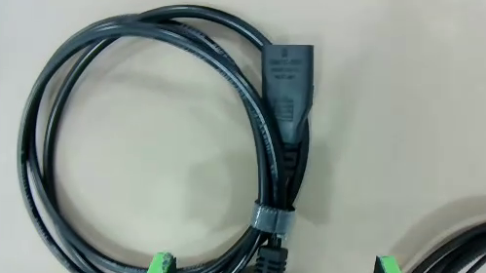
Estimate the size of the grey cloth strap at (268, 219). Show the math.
Real size: about 1.8 cm
Edges: (253, 217), (291, 224)
Size in the image = sqrt((291 - 253)^2 + (224 - 217)^2) = 39 px
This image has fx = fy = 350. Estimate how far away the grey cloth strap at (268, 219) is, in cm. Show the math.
Depth = focal length * real size / size in the image = 350 * 1.8 / 39 = 16.2 cm
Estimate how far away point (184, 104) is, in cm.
17.3
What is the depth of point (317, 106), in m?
0.17
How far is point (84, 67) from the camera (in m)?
0.17
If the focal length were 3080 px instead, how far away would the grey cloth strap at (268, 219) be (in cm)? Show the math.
Depth = focal length * real size / size in the image = 3080 * 1.8 / 39 = 142.2 cm
